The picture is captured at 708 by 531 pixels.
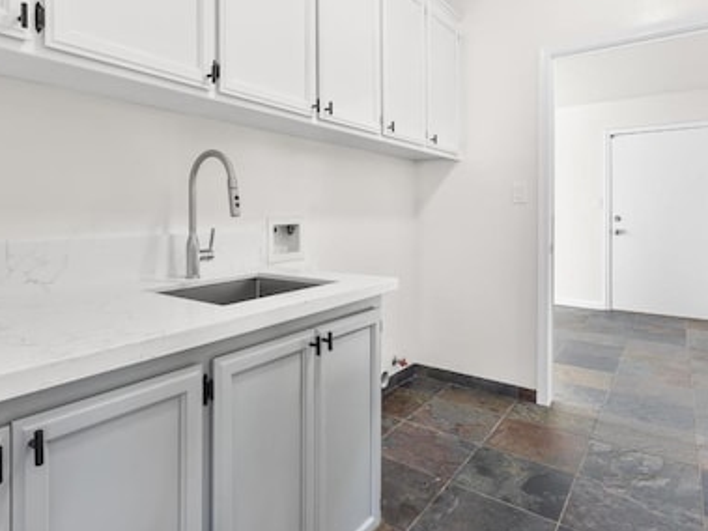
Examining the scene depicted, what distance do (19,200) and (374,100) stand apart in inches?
58.4

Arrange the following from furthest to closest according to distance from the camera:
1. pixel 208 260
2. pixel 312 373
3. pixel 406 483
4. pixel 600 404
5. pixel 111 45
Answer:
pixel 600 404 → pixel 406 483 → pixel 208 260 → pixel 312 373 → pixel 111 45

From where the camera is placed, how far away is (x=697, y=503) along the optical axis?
2.06 metres

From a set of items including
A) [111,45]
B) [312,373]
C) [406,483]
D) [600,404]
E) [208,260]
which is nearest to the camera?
[111,45]

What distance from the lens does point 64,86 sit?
125 cm

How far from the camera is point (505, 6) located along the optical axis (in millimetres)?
2821

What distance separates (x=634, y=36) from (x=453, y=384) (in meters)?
2.24

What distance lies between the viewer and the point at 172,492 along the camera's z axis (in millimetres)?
991

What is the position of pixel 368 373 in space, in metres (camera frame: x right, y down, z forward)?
(0.03, 0.34, 1.59)

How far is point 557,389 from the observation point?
320 centimetres

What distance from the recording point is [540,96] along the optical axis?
2758mm

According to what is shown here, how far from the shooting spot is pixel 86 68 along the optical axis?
1.03 metres

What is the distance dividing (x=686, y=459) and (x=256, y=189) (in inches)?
90.4

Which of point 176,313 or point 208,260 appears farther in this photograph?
point 208,260

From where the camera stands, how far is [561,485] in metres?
2.13

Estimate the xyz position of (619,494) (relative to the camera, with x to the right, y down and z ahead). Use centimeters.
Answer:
(103, 89, 209)

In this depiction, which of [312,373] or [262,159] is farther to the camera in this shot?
[262,159]

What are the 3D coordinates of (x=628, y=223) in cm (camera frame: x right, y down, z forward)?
(300, -51, 554)

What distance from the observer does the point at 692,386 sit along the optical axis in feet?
10.9

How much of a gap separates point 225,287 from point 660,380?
3.08 metres

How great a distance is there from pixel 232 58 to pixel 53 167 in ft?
2.07

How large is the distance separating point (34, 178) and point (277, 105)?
0.79 metres
